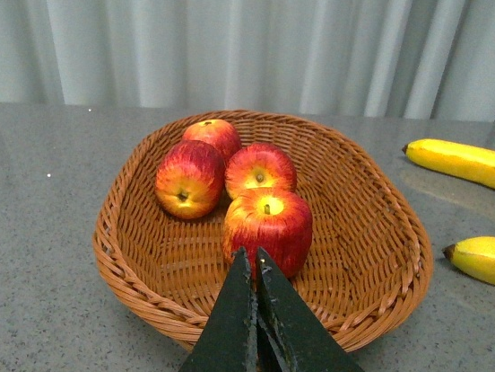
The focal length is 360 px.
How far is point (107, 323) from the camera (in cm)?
25.7
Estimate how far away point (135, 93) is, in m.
0.692
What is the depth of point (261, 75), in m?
0.656
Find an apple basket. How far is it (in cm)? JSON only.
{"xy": [364, 278], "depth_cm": 26.7}
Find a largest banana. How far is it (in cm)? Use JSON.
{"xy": [469, 163], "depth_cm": 43.5}
